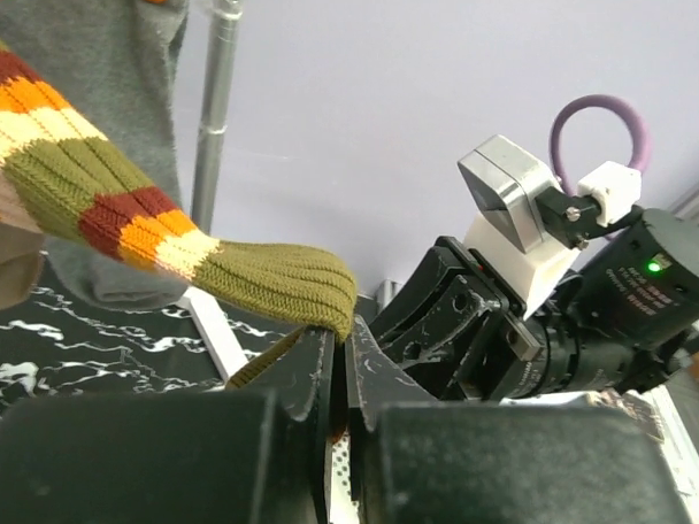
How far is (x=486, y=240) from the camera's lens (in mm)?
224

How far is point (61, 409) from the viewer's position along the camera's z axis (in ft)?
0.112

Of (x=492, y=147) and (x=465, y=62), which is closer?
(x=492, y=147)

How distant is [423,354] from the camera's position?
0.209 meters

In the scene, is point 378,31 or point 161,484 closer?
point 161,484

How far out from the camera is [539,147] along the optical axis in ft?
1.874

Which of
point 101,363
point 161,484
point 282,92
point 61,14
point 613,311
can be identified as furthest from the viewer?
point 282,92

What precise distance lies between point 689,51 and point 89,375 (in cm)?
73.1

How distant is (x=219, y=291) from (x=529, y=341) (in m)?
0.138

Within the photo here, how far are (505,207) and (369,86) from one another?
40.0 cm

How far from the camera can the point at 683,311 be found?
0.213 meters

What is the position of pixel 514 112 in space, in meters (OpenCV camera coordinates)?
(0.200, -0.182, 0.543)

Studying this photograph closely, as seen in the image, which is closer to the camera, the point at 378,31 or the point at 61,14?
the point at 61,14

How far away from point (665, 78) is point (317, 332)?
0.579m

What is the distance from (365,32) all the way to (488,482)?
0.536 metres

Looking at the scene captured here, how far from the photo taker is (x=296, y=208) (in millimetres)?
668

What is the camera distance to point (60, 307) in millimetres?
506

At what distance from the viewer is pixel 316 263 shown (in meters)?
0.129

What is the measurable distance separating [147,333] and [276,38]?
0.372 m

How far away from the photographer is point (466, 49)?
50.0cm

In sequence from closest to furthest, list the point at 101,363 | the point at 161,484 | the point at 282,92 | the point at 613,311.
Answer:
1. the point at 161,484
2. the point at 613,311
3. the point at 101,363
4. the point at 282,92

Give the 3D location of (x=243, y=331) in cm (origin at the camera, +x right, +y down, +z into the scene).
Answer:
(-13.7, 9.0, 57.6)

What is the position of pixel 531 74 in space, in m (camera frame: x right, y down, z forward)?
(0.209, -0.215, 0.511)
